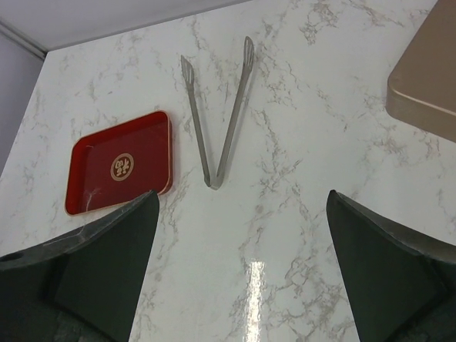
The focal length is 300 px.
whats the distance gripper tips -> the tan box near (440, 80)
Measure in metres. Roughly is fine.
Approximately 0.32 m.
